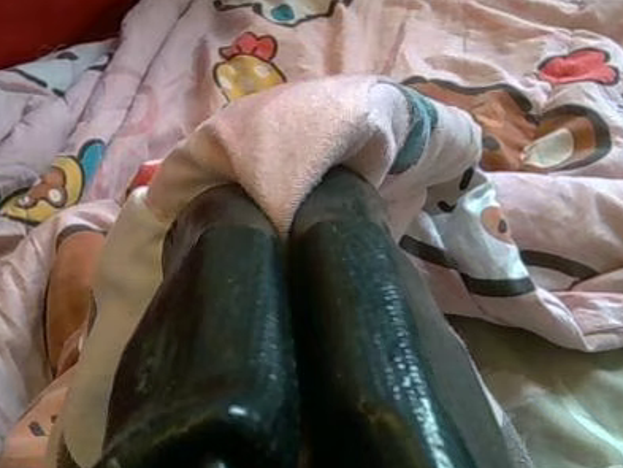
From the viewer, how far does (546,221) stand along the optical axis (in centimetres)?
43.7

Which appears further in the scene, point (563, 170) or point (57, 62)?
point (57, 62)

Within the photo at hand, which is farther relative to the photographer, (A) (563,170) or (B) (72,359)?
(A) (563,170)

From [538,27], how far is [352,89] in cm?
60.0

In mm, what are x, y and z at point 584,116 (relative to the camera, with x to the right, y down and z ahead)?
(218, -95, 527)

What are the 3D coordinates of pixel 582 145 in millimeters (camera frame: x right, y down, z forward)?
(208, -69, 506)

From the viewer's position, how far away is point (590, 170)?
0.484 meters

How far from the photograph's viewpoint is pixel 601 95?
544 mm

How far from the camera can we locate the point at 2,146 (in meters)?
0.459

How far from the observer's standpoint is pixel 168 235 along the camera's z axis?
0.095 metres

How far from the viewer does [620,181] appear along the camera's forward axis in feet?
1.497

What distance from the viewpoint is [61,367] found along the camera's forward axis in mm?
345

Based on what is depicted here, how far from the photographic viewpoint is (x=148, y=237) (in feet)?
0.350

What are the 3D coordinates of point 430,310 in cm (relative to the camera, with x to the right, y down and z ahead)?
(1.2, 0.8, 6.7)

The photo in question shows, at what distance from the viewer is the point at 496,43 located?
615mm

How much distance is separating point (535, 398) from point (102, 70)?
0.448m

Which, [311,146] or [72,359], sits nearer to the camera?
[311,146]

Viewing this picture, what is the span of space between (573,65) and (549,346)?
28.5 centimetres

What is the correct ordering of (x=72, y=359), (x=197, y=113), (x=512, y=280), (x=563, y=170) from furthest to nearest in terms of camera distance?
(x=197, y=113) → (x=563, y=170) → (x=512, y=280) → (x=72, y=359)

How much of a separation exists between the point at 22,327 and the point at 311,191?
33.6cm

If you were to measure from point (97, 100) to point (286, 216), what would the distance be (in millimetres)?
497

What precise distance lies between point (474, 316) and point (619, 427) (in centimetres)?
9.9

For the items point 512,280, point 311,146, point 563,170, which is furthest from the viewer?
point 563,170
